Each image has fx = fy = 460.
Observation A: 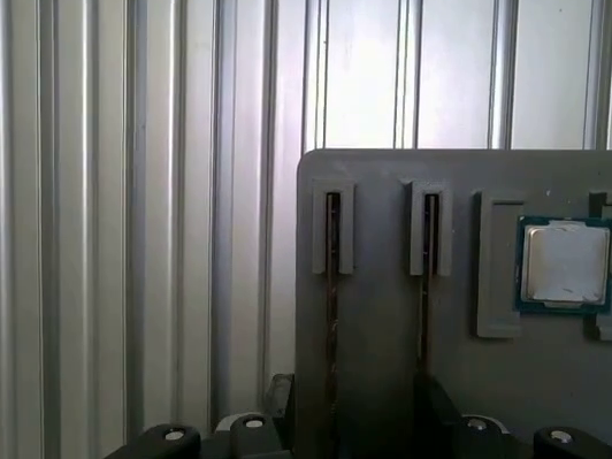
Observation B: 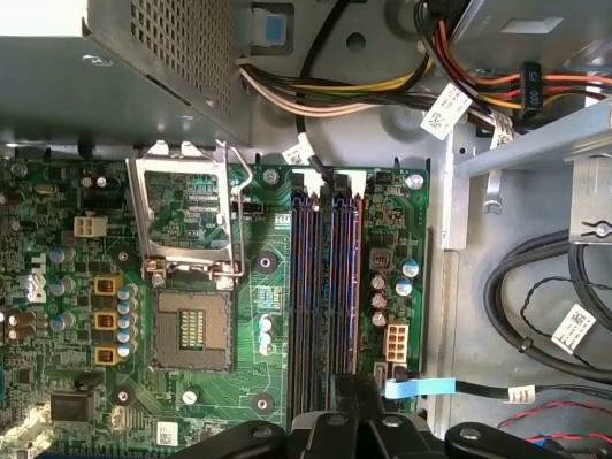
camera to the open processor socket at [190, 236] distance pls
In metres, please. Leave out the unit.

0.24

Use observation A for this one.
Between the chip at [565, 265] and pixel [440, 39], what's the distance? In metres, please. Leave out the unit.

0.10

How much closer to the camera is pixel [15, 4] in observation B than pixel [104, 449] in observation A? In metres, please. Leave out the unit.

0.12

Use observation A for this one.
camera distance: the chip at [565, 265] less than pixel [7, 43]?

yes

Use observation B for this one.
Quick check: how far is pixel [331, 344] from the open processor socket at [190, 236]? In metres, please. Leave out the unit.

0.09

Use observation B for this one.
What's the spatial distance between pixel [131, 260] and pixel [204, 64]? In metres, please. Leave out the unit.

0.12

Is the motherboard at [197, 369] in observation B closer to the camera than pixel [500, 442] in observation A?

no

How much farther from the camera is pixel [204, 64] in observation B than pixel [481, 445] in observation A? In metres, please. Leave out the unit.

0.07

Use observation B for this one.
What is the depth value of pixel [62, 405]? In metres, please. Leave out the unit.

0.24

